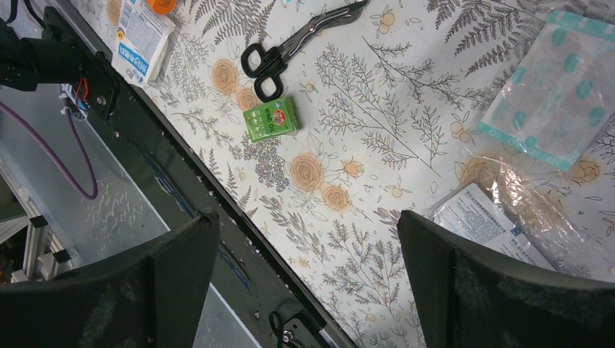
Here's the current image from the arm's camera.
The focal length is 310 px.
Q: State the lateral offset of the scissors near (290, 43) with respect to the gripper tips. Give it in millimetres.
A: left 19
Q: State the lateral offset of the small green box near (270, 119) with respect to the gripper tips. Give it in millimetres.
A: left 40
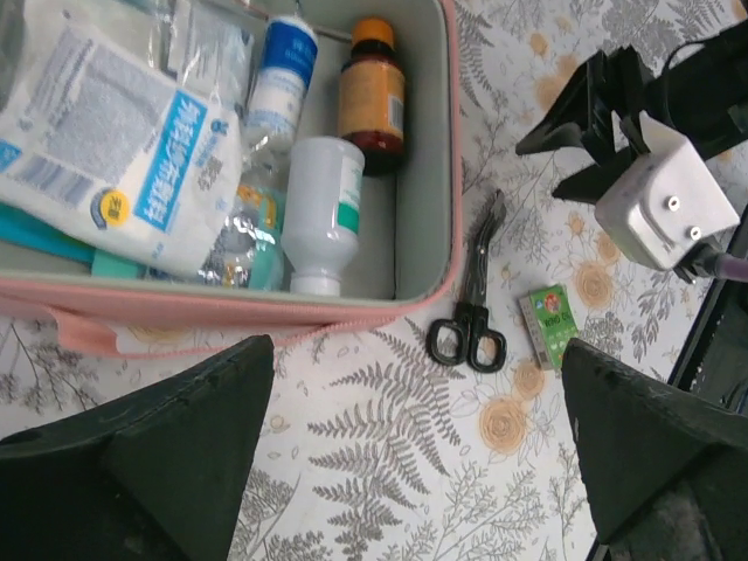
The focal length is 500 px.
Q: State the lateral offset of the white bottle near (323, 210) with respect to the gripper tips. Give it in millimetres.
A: left 54
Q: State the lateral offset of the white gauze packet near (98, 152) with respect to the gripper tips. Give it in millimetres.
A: left 155
